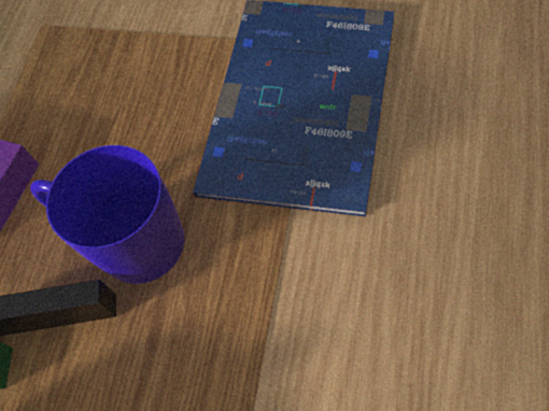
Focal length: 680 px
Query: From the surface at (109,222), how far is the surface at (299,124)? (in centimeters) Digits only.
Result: 20.1
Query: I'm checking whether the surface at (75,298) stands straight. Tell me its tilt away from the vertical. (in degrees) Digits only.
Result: 90
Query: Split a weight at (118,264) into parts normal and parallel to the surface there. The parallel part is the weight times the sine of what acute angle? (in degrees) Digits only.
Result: 86
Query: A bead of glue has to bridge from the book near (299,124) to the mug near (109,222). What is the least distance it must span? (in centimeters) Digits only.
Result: 2.4
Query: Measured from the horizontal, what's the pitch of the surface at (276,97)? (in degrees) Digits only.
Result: 0
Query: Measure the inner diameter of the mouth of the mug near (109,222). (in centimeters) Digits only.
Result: 8.8
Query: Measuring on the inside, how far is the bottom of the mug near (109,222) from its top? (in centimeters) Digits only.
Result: 9.4
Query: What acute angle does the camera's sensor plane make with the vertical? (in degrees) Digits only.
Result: 63
